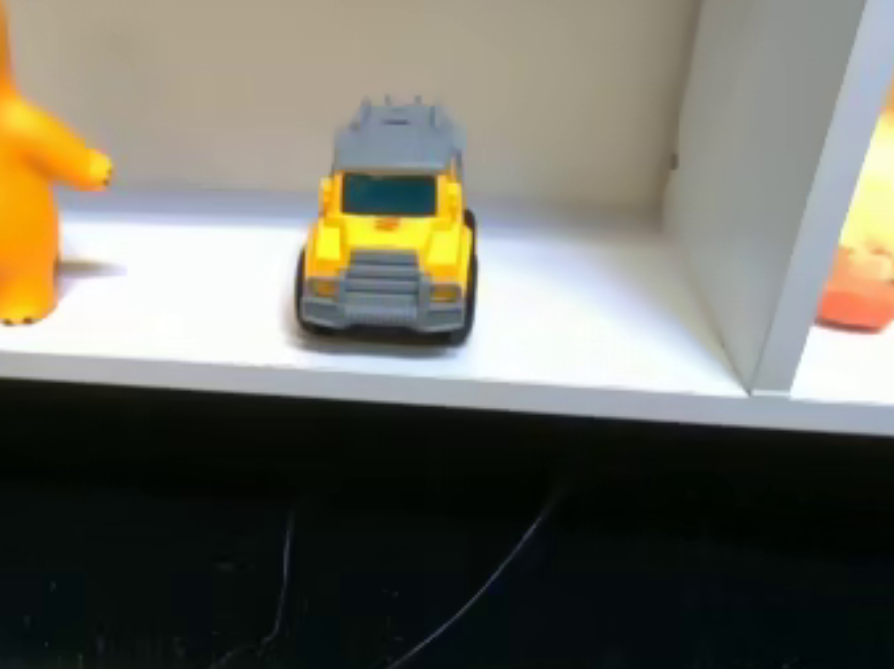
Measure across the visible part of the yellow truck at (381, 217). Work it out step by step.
Real span ≈ 5.3 cm
Endpoints: (319, 213), (472, 225)
Span in the image = sqrt((472 - 319)^2 + (225 - 213)^2) = 153 px
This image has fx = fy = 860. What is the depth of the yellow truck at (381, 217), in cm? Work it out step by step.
Depth = focal length * real span / span in the image = 860 * 5.3 / 153 = 29.8 cm
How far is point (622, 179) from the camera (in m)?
0.435
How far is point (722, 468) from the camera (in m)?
0.400
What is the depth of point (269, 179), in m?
0.464
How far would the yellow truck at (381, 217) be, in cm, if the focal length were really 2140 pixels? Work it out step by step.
Depth = focal length * real span / span in the image = 2140 * 5.3 / 153 = 74.1 cm
